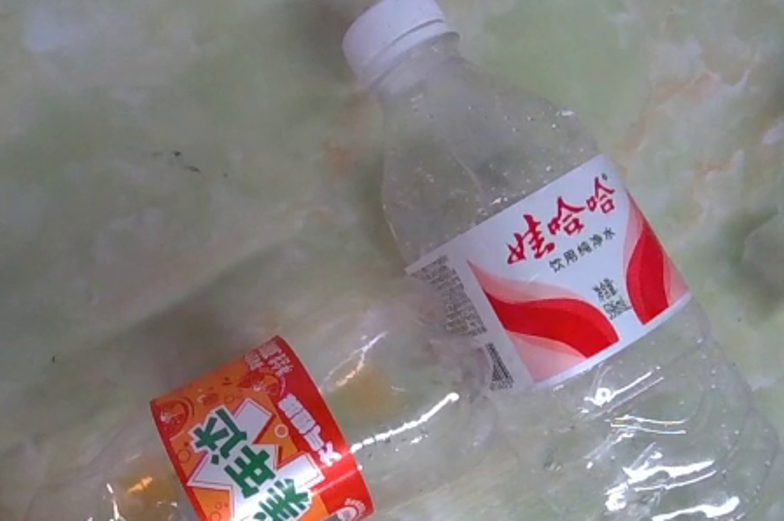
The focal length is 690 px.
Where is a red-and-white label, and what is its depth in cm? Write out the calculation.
Pixel: (562, 280)
Opposite edges: (469, 335), (650, 226)
Size in pixels = √((650 - 469)² + (335 - 226)²) = 211 px
Real size ≈ 5.8 cm
Depth = focal length · real size / size in pixels = 690 · 5.8 / 211 = 19.0 cm
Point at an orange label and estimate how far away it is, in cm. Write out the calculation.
Pixel: (254, 443)
Opposite edges: (191, 497), (335, 422)
Size in pixels = √((335 - 191)² + (497 - 422)²) = 162 px
Real size ≈ 4.0 cm
Depth = focal length · real size / size in pixels = 690 · 4.0 / 162 = 17.0 cm
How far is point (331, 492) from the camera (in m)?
0.17
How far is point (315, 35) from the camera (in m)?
0.25
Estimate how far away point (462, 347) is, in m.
0.21
